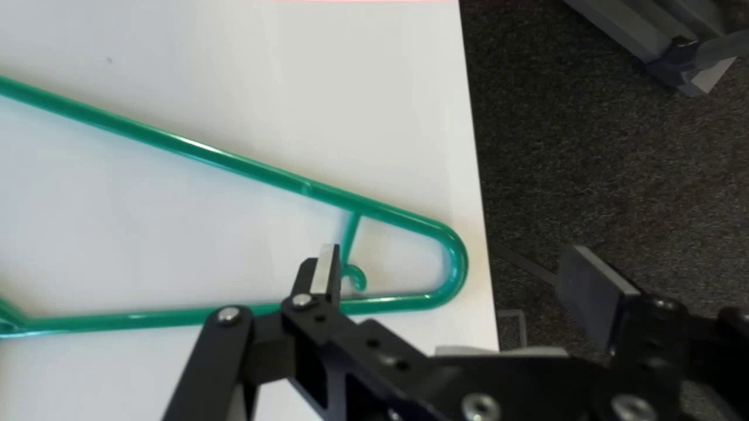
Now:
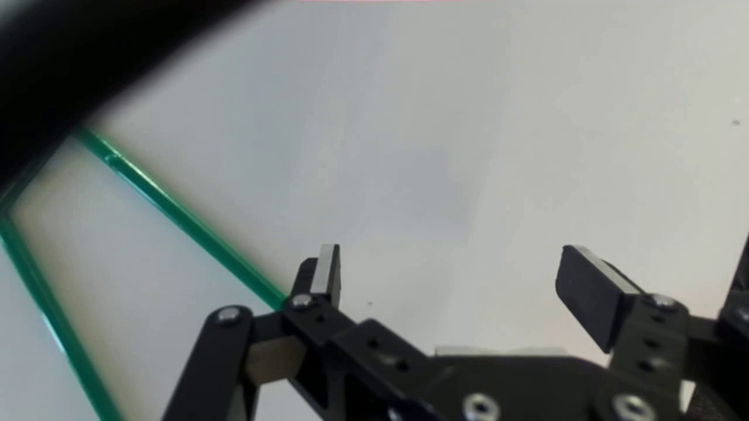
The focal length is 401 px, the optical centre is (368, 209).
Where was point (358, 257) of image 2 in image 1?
[86, 19]
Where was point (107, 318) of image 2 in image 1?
out of view
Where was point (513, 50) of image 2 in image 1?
out of view
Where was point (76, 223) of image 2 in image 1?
out of view
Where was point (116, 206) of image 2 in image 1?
out of view
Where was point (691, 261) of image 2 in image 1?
out of view
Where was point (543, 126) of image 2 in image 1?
out of view
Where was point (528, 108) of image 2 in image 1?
out of view
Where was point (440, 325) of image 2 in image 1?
[191, 48]
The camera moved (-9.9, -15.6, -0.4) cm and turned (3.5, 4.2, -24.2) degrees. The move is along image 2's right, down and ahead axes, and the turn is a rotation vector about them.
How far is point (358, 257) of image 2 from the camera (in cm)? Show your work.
Match in image 1: (86, 19)
Lens distortion: small
Without the rotation = (86, 19) rotated by (-3.5, -4.2, 24.2) degrees = (153, -65)
Disparity in y = -65 − 257 = -322 px
Pixels from centre = -65 − 209 = -274 px
Depth = (focal length × move down − pixels from centre × move ahead) ÷ disparity = (401 × (-15.6) − (-274) × (-0.4)) ÷ (-322) = (-6255.6 − 109.6) ÷ (-322) = -6365.2 ÷ (-322) = 19.8 cm
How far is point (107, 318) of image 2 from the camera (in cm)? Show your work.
Match in image 1: out of view, so can't triangulate
Estimated depth ≈ 19.9 cm
